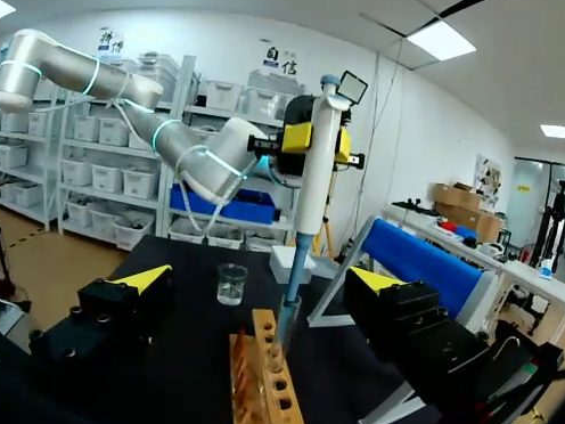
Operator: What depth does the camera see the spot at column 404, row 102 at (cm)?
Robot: 259.5 cm
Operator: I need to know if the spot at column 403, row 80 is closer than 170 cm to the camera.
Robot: no
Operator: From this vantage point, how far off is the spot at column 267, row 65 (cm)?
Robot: 215.7 cm
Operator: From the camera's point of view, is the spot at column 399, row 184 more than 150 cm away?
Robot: yes
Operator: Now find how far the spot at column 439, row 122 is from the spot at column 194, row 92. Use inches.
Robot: 128.1 in
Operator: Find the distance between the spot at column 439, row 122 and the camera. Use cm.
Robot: 279.3 cm
